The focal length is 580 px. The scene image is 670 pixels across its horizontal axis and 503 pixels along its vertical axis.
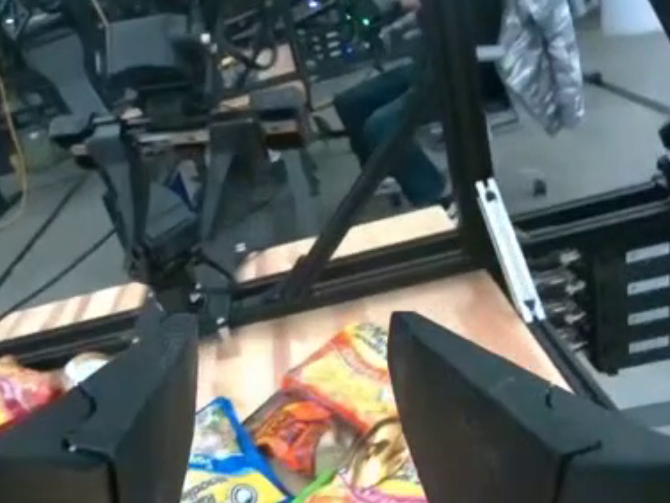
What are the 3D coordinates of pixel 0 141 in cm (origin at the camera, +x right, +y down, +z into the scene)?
(-266.4, -88.0, 423.0)

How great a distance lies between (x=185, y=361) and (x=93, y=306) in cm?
80.8

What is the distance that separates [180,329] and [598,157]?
9.765 ft

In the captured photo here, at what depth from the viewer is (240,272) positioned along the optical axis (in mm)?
793

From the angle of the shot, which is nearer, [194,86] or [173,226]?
[194,86]

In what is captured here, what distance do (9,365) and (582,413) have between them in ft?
2.364

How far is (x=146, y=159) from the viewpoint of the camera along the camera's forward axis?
0.414 metres

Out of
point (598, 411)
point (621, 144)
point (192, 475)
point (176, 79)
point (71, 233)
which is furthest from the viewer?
point (71, 233)

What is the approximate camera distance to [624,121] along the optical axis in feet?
10.024

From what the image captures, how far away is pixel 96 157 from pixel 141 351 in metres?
0.346

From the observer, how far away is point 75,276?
2.947m

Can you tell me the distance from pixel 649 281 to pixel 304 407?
0.432m

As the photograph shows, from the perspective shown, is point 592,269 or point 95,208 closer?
point 592,269

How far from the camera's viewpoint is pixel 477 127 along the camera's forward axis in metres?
0.610

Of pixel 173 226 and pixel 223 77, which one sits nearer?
pixel 223 77

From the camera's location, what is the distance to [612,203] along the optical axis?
2.327 ft

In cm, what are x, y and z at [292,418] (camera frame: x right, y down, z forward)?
(-3.9, 14.7, 51.1)

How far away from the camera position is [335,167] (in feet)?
10.565

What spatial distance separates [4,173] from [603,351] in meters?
4.746

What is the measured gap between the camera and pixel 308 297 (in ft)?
2.244

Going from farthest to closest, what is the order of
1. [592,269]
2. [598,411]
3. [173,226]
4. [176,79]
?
[592,269] → [173,226] → [176,79] → [598,411]

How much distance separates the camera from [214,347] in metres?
0.666

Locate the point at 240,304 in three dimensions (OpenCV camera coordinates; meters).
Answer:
(-0.115, 0.064, 0.688)
